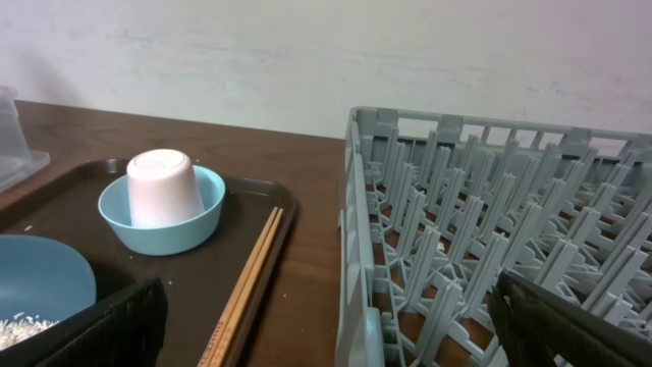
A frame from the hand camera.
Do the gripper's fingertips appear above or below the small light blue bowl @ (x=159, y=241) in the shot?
below
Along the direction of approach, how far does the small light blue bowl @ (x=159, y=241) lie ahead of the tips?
0.18 m
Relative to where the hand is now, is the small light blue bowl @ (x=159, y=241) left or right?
left
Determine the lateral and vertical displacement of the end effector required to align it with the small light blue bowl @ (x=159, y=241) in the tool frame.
0.15 m left, 0.11 m down
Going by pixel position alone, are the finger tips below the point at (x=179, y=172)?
yes
